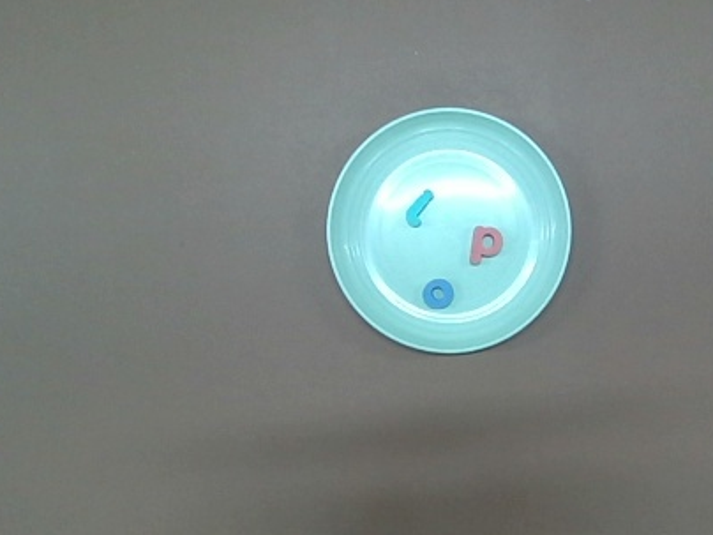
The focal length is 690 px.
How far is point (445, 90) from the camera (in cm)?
56.7
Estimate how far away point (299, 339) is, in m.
0.581
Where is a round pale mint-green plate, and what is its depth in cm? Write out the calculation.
Pixel: (449, 230)
Endpoints: (449, 108), (449, 352)
Size in pixels = 352 - 108 = 244 px
Physical size: about 19.8 cm
Depth = focal length * physical size / size in pixels = 690 * 19.8 / 244 = 56.0 cm
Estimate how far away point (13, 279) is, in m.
0.570
